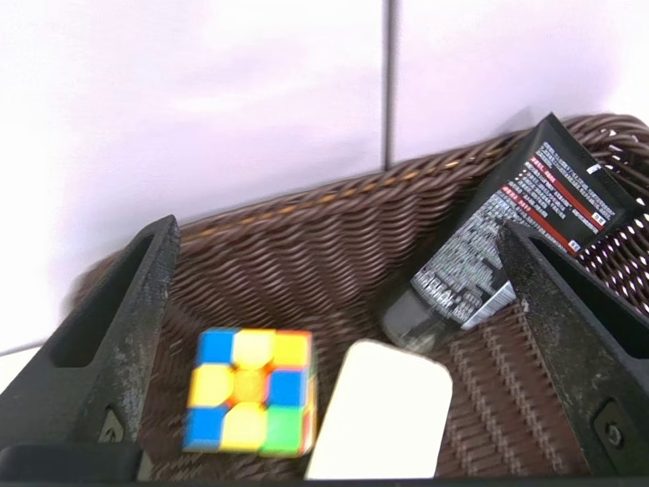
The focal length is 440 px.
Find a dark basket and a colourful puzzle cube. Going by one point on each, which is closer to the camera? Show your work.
Dark basket: at (287, 262), depth ≈ 23.8 cm
Colourful puzzle cube: at (251, 403), depth ≈ 21.0 cm
Depths: 21.0 < 23.8
Closer to the camera: colourful puzzle cube
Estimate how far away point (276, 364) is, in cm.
21.6
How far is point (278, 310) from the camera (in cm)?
27.6
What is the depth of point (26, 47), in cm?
12.5
